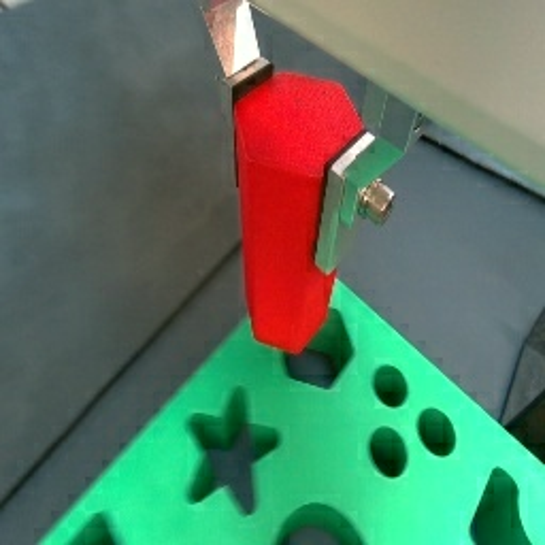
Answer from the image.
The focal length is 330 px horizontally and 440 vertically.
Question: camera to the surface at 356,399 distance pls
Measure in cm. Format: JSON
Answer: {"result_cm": 20.5}

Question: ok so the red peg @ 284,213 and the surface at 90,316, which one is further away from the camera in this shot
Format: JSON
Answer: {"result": "surface at 90,316"}

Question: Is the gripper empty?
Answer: No, it is holding something.

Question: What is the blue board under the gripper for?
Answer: The board is green, not blue.

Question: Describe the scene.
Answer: A gripper with metal fingers holds a red six-sided piece above a green board. The board has cutouts of several shapes, including a star and some round holes. The surroundings are dark grey.

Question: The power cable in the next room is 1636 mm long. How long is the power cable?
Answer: 1636 mm

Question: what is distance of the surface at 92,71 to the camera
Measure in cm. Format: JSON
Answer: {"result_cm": 22.3}

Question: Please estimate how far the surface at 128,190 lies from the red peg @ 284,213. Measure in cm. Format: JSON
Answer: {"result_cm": 18.7}

